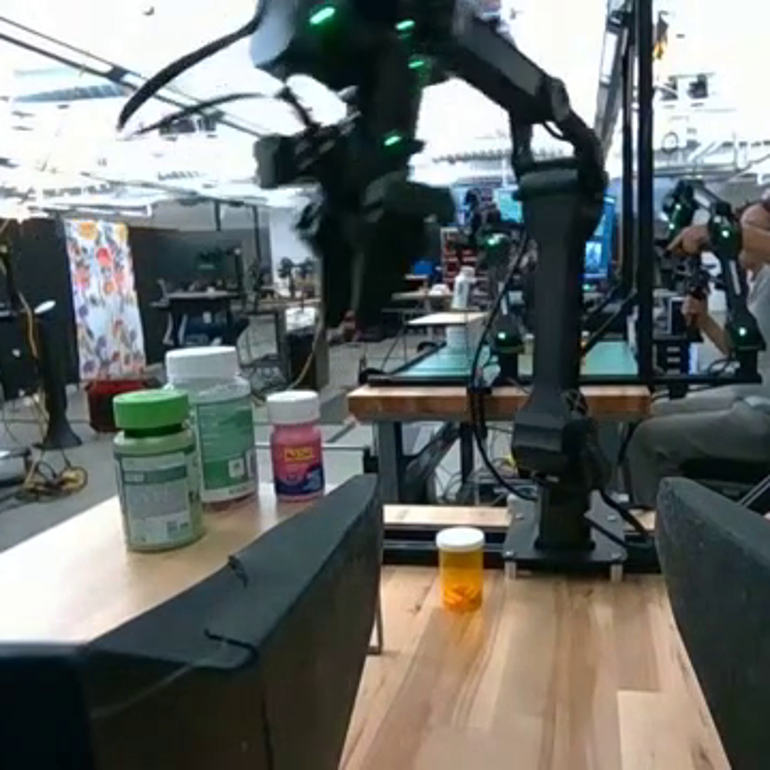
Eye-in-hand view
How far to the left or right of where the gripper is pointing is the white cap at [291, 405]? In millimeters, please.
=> 146mm to the left, approximately.
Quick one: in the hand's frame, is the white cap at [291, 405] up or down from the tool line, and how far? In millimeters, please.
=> Shift 132mm down.
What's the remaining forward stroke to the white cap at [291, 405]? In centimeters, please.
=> Roughly 38.8cm ahead of the tips.
